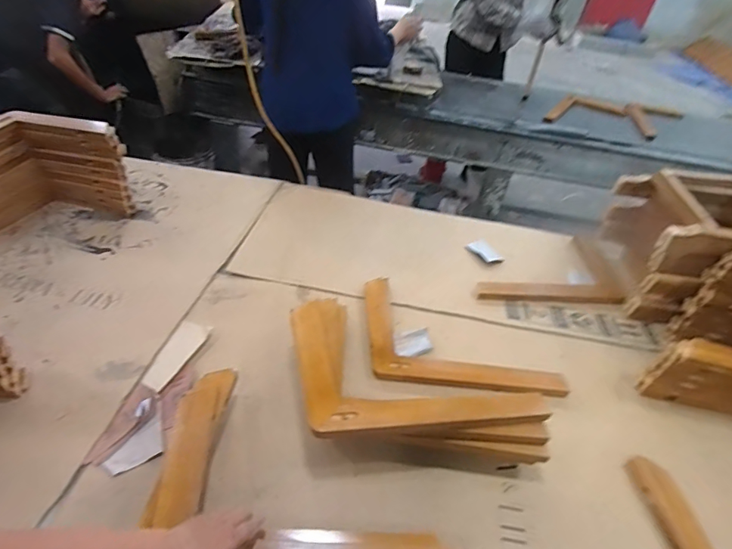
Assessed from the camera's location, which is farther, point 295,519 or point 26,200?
point 26,200

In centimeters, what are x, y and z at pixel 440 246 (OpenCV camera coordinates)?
(23.7, -8.8, 138.4)

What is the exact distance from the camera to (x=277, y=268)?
120.6 centimetres

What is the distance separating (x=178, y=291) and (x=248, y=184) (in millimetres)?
534

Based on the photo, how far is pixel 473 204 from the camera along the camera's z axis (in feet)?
7.56

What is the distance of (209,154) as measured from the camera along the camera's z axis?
231.5cm

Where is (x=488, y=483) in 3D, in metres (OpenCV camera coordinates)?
(0.236, 0.401, 0.833)

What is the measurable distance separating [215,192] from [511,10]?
1.79 m

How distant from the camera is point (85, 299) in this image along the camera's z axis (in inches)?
42.99

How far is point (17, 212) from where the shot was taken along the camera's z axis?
130.9cm

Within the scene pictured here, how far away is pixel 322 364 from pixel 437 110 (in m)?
1.54

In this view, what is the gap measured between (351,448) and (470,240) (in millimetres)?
797

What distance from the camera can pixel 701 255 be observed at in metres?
1.07

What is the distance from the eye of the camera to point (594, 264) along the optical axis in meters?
1.38

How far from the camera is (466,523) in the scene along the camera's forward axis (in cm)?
78.6

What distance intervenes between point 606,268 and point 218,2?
239.4 cm

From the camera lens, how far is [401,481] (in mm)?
820

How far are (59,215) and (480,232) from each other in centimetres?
132.9

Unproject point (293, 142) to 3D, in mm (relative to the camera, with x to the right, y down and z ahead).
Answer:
(-306, -553, 1820)

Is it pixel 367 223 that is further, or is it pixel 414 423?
pixel 367 223

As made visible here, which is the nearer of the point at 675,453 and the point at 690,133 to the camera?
the point at 675,453

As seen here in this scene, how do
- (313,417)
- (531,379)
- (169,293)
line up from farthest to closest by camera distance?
(169,293), (531,379), (313,417)

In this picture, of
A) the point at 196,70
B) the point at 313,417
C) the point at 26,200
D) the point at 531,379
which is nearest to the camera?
the point at 313,417
